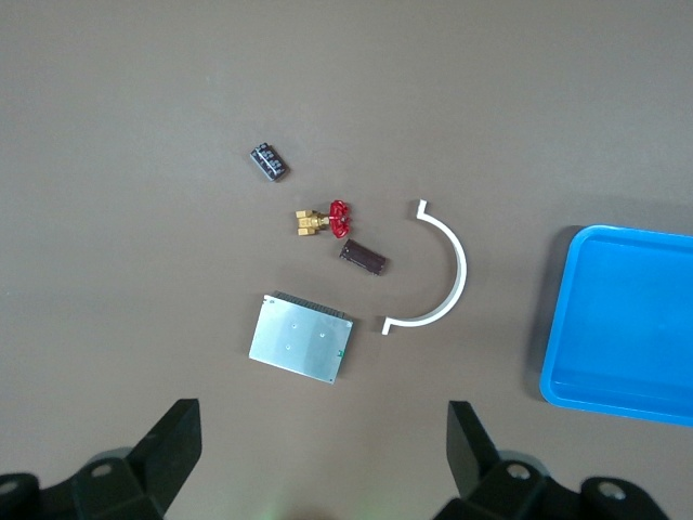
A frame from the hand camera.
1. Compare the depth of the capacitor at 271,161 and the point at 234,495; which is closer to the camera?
the capacitor at 271,161
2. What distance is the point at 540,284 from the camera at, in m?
0.602 metres
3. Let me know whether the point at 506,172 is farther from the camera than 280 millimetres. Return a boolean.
true
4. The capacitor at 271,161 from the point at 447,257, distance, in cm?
28.2 centimetres
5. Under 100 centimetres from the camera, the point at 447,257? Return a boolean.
true
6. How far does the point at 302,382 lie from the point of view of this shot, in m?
0.646 metres
